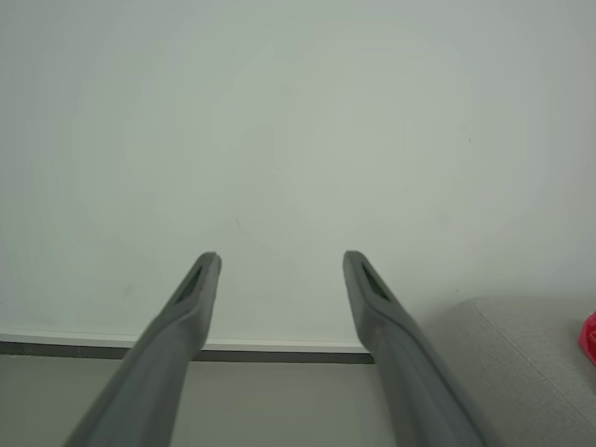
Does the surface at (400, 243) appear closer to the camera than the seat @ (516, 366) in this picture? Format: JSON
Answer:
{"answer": false}
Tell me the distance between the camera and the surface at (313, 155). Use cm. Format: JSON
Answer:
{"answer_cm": 55.0}
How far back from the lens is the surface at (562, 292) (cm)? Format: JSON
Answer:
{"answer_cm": 85.8}
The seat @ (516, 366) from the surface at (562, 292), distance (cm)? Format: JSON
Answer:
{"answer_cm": 54.3}
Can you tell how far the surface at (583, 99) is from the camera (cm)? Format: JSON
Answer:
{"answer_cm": 61.2}
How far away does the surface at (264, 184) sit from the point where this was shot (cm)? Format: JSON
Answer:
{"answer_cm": 55.3}
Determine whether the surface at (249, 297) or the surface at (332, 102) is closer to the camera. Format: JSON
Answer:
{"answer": "surface at (332, 102)"}
